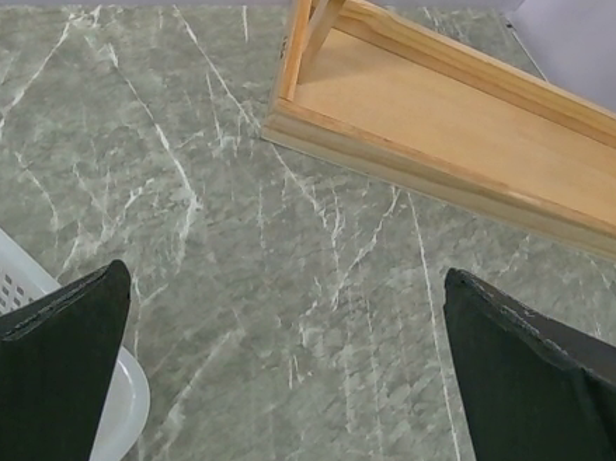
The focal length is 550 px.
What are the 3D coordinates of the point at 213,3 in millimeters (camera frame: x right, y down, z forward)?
(-115, -279, 663)

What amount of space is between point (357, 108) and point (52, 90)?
1.104ft

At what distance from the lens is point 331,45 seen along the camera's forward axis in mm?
701

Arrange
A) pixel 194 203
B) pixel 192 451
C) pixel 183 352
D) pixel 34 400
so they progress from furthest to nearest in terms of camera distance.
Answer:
pixel 194 203
pixel 183 352
pixel 192 451
pixel 34 400

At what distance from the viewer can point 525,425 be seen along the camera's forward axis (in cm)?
9.5

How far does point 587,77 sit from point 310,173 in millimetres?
567

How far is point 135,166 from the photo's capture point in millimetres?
517

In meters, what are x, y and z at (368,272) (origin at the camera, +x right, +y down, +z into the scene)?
(0.061, 0.042, 0.561)

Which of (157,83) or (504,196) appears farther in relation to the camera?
(504,196)

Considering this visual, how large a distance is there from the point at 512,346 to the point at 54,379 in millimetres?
87

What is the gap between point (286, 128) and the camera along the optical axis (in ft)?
1.879

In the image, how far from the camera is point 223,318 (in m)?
0.481

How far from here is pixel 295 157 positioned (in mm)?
596

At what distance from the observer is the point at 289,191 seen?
572mm

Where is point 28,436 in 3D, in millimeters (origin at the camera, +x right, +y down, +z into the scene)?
(-50, 37, 98)

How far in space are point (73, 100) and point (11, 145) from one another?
0.251ft

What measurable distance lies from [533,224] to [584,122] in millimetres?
248

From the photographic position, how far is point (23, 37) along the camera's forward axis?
0.536 meters

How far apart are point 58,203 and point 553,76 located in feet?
2.692

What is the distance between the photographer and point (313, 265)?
54.2cm

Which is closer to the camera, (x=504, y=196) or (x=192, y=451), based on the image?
(x=192, y=451)

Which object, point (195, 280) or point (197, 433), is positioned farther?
point (195, 280)

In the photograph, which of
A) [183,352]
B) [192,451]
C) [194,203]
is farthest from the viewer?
[194,203]
